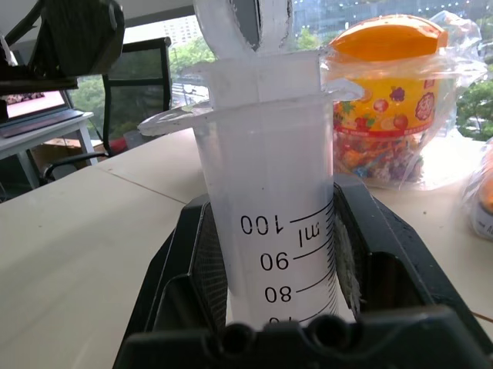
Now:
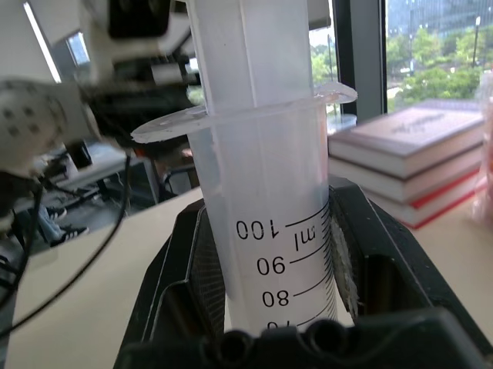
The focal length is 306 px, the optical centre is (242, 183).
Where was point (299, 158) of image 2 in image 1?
moved
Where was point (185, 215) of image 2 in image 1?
on the gripper
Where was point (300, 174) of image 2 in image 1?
moved
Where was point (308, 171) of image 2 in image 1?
moved
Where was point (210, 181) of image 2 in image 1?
moved
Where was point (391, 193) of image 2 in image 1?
hidden
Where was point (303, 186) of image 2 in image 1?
moved
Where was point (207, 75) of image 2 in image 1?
moved
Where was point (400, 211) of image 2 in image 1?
hidden
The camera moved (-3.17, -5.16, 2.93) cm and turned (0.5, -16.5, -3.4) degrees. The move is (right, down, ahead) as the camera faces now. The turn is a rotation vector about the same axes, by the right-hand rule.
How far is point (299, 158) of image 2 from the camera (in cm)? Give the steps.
In image 1: it moved, so can't triangulate
Depth ≈ 7.2 cm
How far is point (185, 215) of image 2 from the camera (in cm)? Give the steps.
In image 1: it moves with the camera, so can't triangulate
Depth ≈ 8.3 cm
